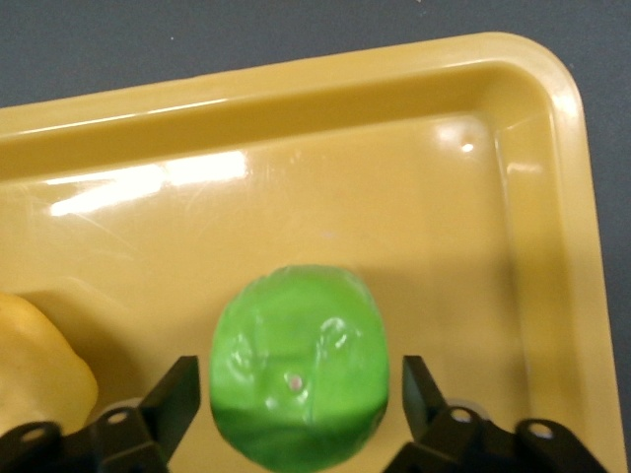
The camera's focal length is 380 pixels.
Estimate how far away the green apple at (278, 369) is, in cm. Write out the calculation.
Physical span ≈ 6.0 cm
Edges: (210, 369), (388, 369)
Apparent span = 388 − 210 = 178 px
Distance from the camera = focal length × physical span / apparent span = 380 × 6.0 / 178 = 12.8 cm
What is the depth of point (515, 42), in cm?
15.6
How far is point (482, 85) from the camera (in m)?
0.168
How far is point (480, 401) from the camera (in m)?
0.181
